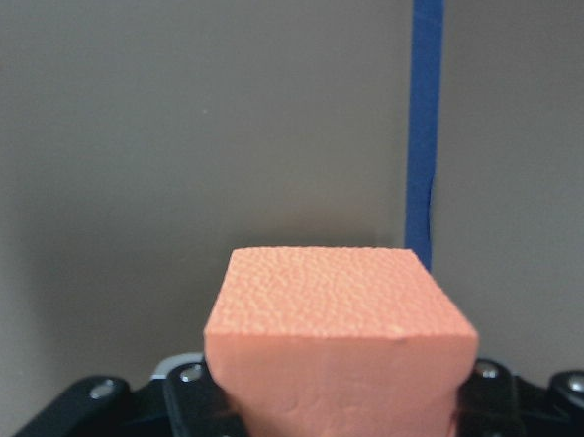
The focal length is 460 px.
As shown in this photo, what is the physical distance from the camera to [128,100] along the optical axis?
15.0cm

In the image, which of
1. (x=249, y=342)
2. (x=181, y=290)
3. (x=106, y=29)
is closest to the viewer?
(x=249, y=342)

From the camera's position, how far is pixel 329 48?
0.480 feet

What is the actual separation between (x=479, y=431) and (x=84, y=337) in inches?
5.51

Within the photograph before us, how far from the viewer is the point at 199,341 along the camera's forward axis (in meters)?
0.170

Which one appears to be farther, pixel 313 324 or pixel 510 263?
pixel 510 263

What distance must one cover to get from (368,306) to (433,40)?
88 mm

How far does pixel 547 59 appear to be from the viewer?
0.484 ft

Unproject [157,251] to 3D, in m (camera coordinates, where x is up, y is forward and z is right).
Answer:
(-0.012, 0.162, -0.047)

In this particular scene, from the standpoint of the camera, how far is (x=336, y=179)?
156mm

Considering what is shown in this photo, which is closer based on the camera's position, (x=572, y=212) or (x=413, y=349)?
(x=413, y=349)

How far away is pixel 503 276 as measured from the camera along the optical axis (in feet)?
0.541

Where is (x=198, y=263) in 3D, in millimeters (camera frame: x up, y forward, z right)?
(-16, 163, -33)

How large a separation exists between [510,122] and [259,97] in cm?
8.3

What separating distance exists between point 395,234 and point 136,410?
10.0 centimetres

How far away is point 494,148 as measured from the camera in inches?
6.07

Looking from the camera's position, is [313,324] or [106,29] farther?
[106,29]

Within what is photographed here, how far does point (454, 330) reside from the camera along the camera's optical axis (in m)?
0.105

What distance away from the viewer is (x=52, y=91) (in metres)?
0.149

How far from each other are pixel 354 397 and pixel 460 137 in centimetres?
9.3

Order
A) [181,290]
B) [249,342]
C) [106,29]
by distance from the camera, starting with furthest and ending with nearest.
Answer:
[181,290]
[106,29]
[249,342]

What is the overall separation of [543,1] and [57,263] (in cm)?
18.2

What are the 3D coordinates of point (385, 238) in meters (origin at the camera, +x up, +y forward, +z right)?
(-0.007, 0.161, 0.033)
